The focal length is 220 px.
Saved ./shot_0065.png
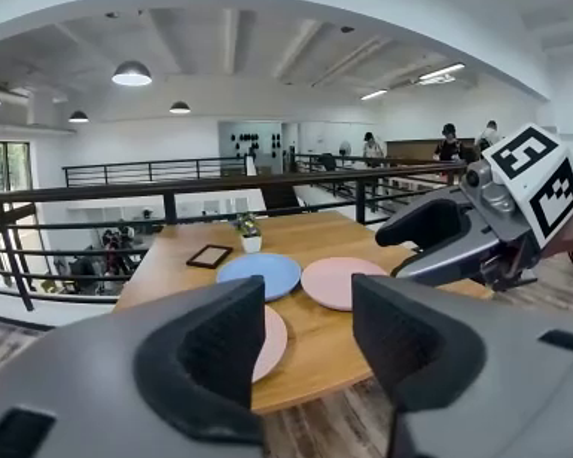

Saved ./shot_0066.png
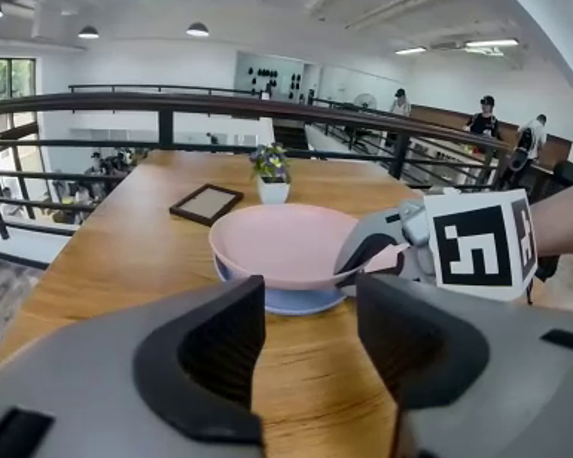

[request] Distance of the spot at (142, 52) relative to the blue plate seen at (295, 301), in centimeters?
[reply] roughly 612 cm
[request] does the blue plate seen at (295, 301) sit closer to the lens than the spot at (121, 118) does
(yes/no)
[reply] Yes
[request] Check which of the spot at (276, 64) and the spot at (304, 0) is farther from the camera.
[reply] The spot at (276, 64), I'd say.
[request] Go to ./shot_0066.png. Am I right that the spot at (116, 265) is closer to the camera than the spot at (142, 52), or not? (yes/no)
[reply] Yes
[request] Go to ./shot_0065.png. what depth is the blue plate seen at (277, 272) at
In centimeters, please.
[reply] It's 71 cm away.
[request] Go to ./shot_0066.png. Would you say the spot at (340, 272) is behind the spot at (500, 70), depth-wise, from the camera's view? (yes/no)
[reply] No
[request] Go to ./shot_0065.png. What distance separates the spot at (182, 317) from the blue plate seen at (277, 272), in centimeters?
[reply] About 64 cm, straight-line.
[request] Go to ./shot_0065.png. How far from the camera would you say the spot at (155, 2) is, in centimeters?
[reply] The camera is 80 cm from the spot at (155, 2).
